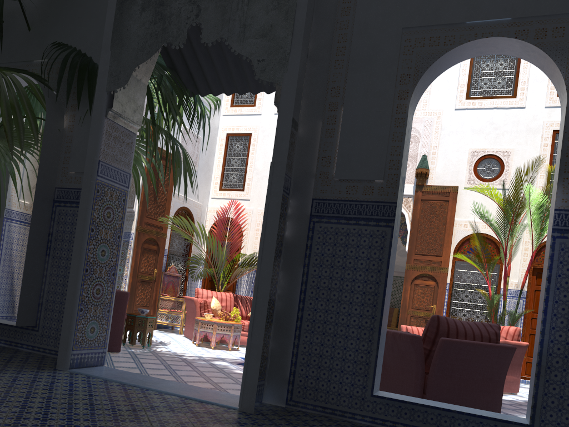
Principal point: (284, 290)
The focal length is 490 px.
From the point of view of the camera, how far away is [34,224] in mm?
3135

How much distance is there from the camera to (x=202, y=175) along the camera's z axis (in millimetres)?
7931

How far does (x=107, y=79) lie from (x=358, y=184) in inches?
61.6

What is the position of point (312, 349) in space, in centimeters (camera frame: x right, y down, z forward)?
(14, 31, 252)

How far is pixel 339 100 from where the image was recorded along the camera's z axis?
8.40 feet

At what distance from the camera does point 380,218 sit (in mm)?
2437

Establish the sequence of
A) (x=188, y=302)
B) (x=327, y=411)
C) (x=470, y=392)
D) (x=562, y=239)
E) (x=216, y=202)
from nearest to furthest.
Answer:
(x=562, y=239) → (x=327, y=411) → (x=470, y=392) → (x=188, y=302) → (x=216, y=202)

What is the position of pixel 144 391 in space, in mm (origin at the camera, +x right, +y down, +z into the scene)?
(-716, 514, 2485)

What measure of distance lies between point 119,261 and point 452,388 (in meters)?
2.17

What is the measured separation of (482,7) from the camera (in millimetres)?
2324

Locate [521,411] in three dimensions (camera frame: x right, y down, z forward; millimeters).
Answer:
(1926, 985, 3955)

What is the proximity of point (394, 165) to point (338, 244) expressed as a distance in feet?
1.58

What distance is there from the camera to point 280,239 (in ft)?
8.49

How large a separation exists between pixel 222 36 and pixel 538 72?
565 cm

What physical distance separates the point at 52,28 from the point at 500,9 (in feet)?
9.41

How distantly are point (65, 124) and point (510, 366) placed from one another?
453cm

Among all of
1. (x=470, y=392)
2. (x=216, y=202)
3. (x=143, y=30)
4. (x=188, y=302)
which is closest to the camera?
(x=143, y=30)

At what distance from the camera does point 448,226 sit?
669 centimetres

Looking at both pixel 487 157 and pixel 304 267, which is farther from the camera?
pixel 487 157

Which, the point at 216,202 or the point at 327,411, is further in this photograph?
the point at 216,202

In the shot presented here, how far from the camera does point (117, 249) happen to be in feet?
9.82

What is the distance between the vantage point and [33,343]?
3.22 metres

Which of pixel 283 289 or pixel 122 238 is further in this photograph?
pixel 122 238
